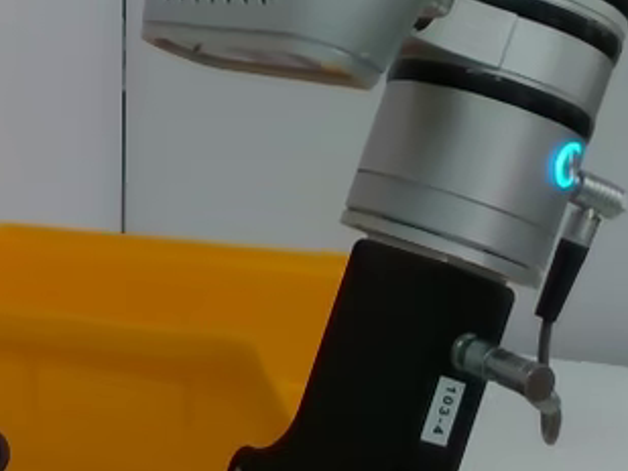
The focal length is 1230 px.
- What is the Euclidean distance between the spot at [159, 76] and the spot at [70, 421]? (in centimetres)
- Just about 48.2 cm.
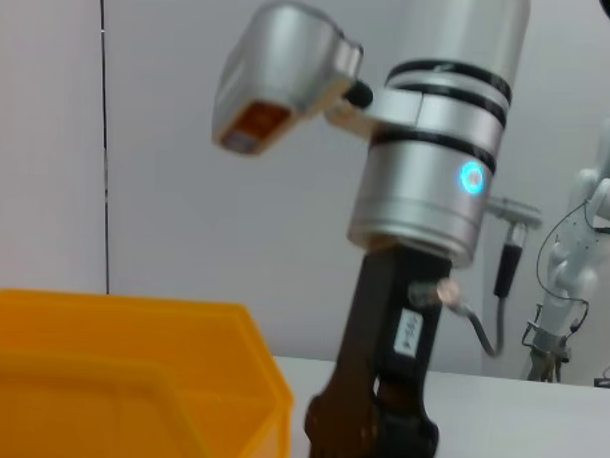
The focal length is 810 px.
- What is the Euclidean distance between the spot at [553, 201] and the spot at [581, 37]? (in centimetres)
- Just about 42.0 cm.
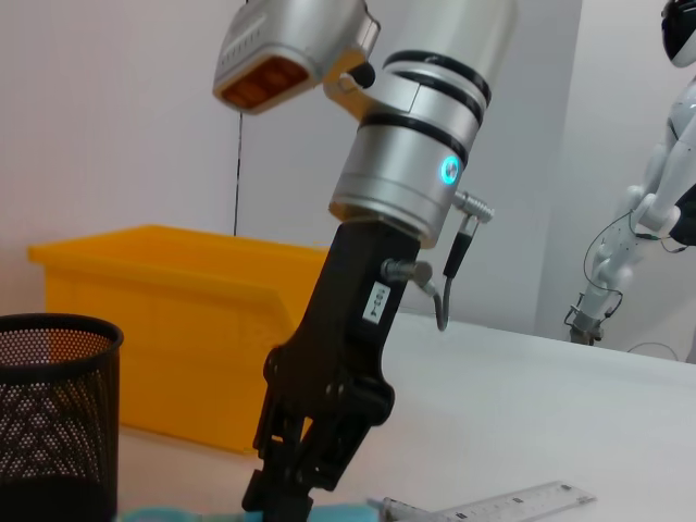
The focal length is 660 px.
- What is the Euclidean distance between the spot at [410, 425] and the spot at [228, 322]? (in centimetres)
- Just about 17.3 cm.
